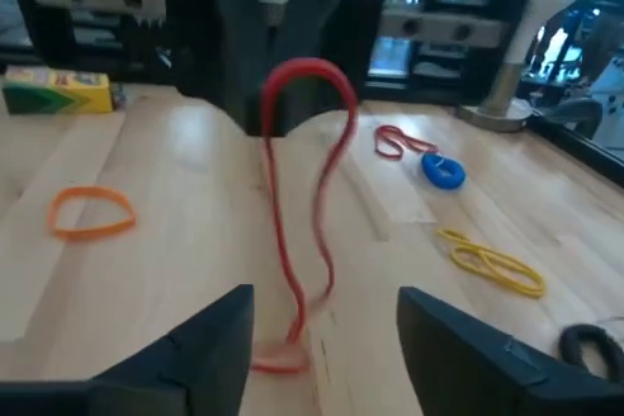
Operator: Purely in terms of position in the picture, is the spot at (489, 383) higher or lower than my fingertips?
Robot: lower
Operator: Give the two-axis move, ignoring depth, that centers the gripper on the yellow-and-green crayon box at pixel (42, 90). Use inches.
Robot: left 10.3 in, up 1.7 in
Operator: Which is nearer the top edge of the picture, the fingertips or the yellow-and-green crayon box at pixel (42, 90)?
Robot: the yellow-and-green crayon box at pixel (42, 90)
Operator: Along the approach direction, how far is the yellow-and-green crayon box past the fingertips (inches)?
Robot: 13.0 in
